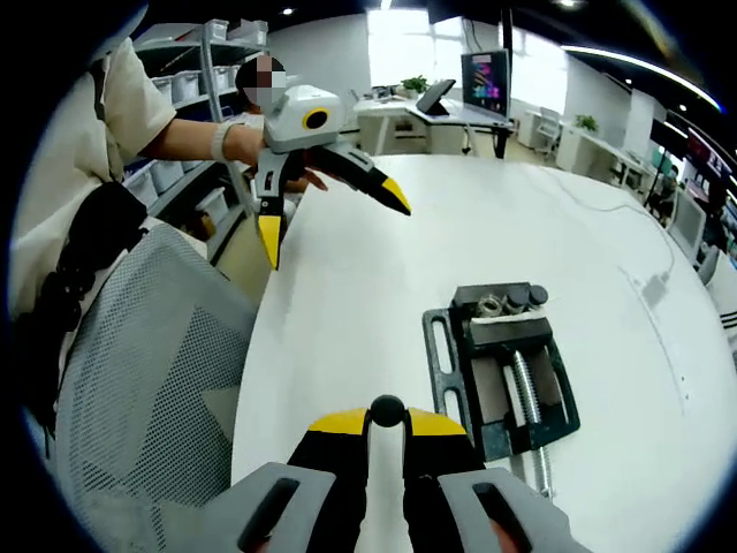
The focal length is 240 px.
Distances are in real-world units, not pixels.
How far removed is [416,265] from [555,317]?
0.18 meters

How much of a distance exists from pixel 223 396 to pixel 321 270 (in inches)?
7.77

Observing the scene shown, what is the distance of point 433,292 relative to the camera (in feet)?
0.87

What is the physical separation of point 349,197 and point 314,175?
0.14m

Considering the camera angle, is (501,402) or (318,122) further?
(318,122)

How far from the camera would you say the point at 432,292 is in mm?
265

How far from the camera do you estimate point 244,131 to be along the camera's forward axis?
0.715 feet

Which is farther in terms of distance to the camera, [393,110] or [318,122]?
[393,110]

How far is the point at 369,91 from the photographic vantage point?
2909 millimetres

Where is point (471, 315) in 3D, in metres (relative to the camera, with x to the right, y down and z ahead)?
(0.079, 0.019, 0.204)

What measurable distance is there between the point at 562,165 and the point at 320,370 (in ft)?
13.24

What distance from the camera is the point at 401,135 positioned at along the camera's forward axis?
3.39 metres

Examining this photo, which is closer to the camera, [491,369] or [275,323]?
[491,369]

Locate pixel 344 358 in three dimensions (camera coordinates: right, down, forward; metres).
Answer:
(-0.034, 0.060, 0.218)

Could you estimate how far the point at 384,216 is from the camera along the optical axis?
369 mm

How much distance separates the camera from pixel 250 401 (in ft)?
0.62

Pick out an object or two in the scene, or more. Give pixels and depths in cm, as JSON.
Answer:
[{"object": "small dark round rubber stopper", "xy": [385, 411], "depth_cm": 11.5}]

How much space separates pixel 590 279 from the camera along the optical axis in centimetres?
26.6
